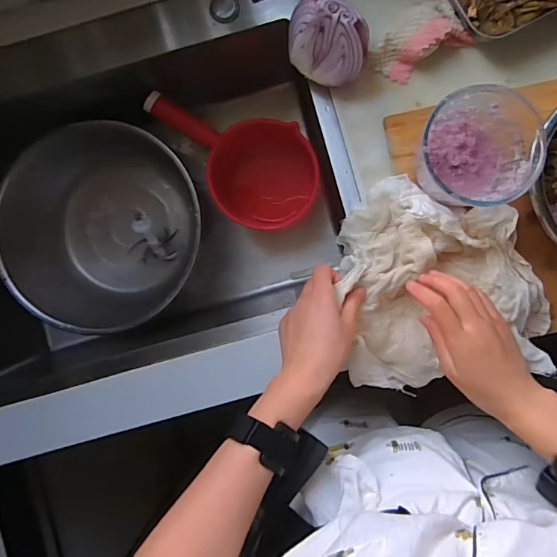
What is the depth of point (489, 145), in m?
0.42
